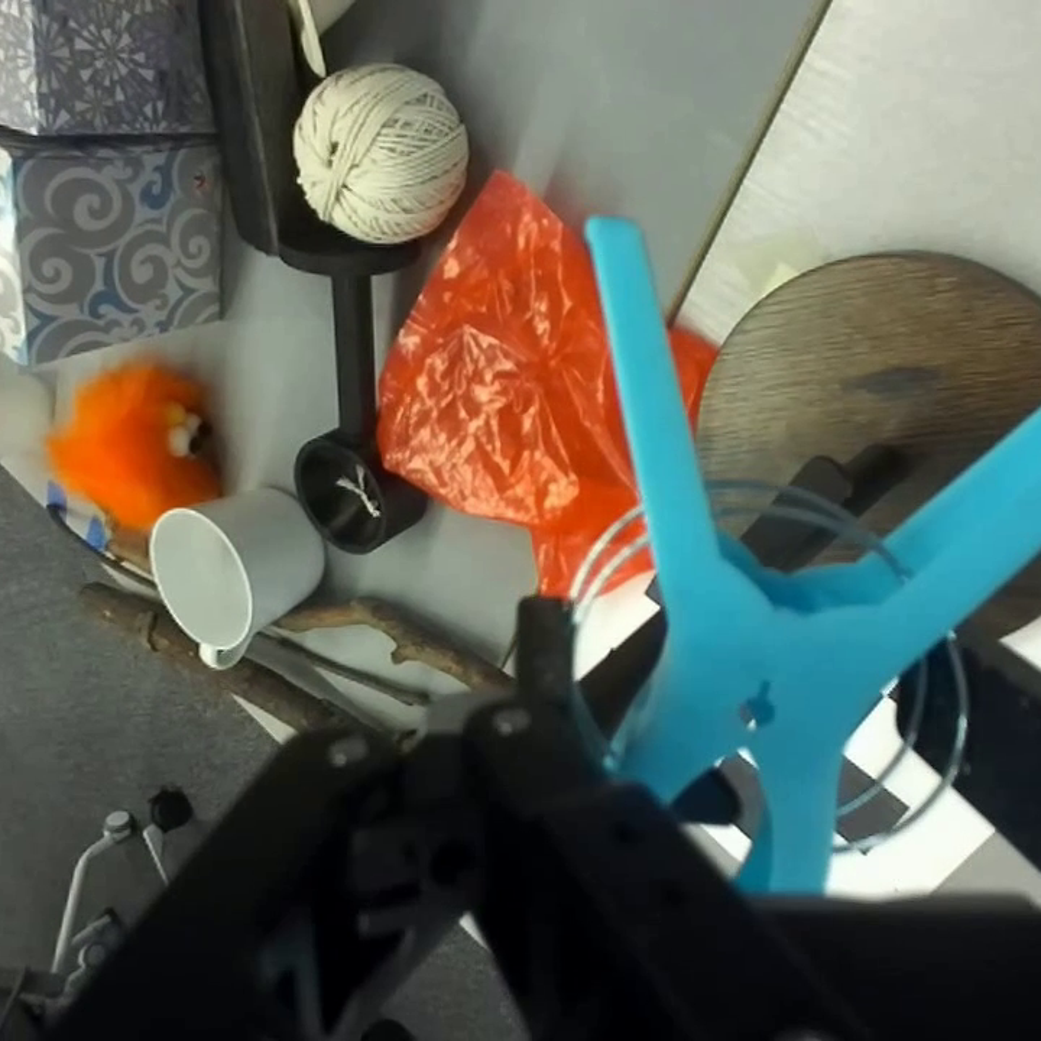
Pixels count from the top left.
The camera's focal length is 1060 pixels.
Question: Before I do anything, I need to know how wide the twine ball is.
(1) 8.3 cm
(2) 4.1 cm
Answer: 1

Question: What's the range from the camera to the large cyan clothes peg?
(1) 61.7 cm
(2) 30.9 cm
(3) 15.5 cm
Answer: 3

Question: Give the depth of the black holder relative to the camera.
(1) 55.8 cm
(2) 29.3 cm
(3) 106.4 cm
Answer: 1

